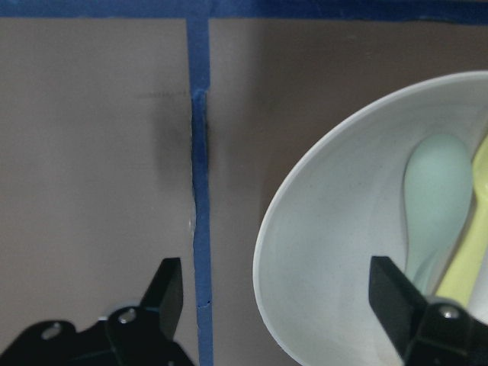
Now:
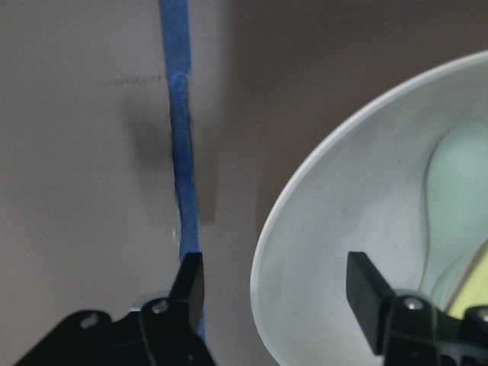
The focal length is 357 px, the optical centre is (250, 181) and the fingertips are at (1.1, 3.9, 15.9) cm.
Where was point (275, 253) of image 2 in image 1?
[274, 243]
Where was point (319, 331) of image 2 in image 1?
[313, 317]
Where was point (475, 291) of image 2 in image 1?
[454, 283]
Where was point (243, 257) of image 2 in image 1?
[248, 247]
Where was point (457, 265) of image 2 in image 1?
[433, 259]
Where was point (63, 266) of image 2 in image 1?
[95, 249]
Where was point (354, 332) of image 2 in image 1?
[346, 321]
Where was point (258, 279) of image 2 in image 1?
[259, 267]
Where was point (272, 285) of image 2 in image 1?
[272, 271]
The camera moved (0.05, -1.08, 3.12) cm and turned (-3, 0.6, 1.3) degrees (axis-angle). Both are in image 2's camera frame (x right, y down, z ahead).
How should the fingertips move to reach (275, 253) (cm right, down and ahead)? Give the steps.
In image 1: (274, 243)
Lens distortion: small
With the camera's turn undone = (274, 243) rotated by (3, -0.6, -1.3) degrees = (271, 223)
Shift in y = 223 − 253 = -30 px
Pixels from centre = 223 − 181 = 42 px
Depth = (focal length × move down − pixels from centre × move ahead) / shift = (357 × (-1.08) − 42 × 3.12) / (-30) = (-385.56 − 131.04) / (-30) = -516.6 / (-30) = 17.2 cm
Right of the camera = (x − centre x) × depth / focal length = (275 − 250) × 17.2 / 357 = 1.2 cm
Down from the camera = (y − centre y) × depth / focal length = (253 − 181) × 17.2 / 357 = 3.5 cm
Offset = (right, down, depth) − fingertips = (1.2, 3.5, 17.2) − (1.1, 3.9, 15.9) = (0.1, -0.4, 1.3) cm
Would the fingertips close on that exact spot? maybe
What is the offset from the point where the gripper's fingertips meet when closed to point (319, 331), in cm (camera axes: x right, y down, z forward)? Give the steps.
In image 1: (313, 317)
Lens distortion: small
With the camera's turn undone = (313, 317) rotated by (3, -0.6, -1.3) degrees = (311, 294)
Shift in y = 294 − 331 = -37 px
Pixels from centre = 294 − 181 = 113 px
Depth = (focal length × move down − pixels from centre × move ahead) / shift = (357 × (-1.08) − 113 × 3.12) / (-37) = (-385.56 − 352.56) / (-37) = -738.12 / (-37) = 19.9 cm
Right of the camera = (x − centre x) × depth / focal length = (319 − 250) × 19.9 / 357 = 3.8 cm
Down from the camera = (y − centre y) × depth / focal length = (331 − 181) × 19.9 / 357 = 8.4 cm
Offset = (right, down, depth) − fingertips = (3.8, 8.4, 19.9) − (1.1, 3.9, 15.9) = (2.7, 4.5, 4.0) cm
Would the fingertips close on that exact spot? no
